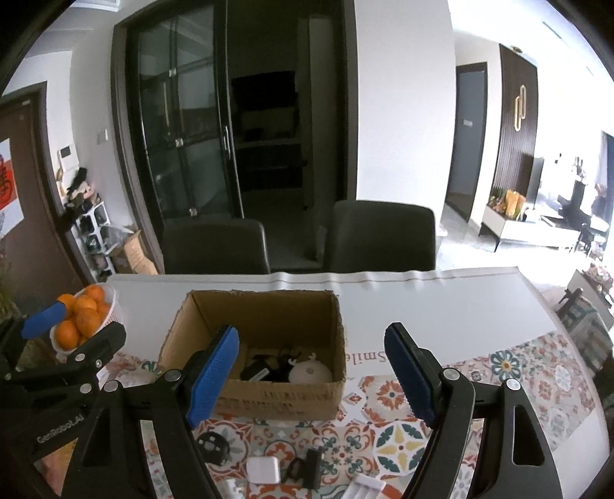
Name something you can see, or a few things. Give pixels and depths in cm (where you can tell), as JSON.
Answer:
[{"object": "white square charger", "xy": [262, 469]}, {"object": "black adapter", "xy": [256, 371], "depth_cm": 35.5}, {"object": "open cardboard box", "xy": [276, 399], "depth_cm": 24.6}]

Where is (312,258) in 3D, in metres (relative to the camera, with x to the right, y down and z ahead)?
(0.019, -0.047, 1.882)

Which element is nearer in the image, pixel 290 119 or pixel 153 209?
pixel 153 209

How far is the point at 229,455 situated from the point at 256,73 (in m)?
1.833

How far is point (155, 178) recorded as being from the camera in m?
1.345

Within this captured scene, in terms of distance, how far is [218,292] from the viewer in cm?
34.3

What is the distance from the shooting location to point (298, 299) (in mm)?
344

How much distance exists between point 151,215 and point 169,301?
1.355 meters

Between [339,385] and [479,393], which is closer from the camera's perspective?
[479,393]

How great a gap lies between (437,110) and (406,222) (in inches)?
35.18

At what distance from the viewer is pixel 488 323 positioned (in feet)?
1.435

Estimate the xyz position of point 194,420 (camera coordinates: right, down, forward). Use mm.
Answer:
(-37, 50, 57)

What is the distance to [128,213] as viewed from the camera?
1365 millimetres

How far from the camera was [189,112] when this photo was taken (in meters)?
1.105

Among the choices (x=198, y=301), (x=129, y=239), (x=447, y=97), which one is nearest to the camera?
(x=198, y=301)

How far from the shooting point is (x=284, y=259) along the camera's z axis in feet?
6.261

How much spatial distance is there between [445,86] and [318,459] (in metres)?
1.636

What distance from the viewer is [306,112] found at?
1.255 meters
